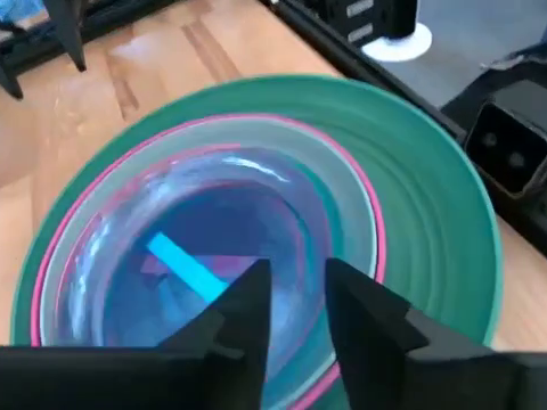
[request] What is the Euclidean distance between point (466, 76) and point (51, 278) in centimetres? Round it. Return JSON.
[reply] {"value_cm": 157}
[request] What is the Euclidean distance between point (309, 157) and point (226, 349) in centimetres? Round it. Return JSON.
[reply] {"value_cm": 17}
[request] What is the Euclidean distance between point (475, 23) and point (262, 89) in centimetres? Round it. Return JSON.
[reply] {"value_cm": 172}
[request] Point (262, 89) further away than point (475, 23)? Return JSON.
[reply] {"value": false}
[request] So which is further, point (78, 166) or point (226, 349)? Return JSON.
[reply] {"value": "point (78, 166)"}
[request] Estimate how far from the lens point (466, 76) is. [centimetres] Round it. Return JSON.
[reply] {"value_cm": 141}
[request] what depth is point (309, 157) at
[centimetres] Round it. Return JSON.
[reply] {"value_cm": 21}
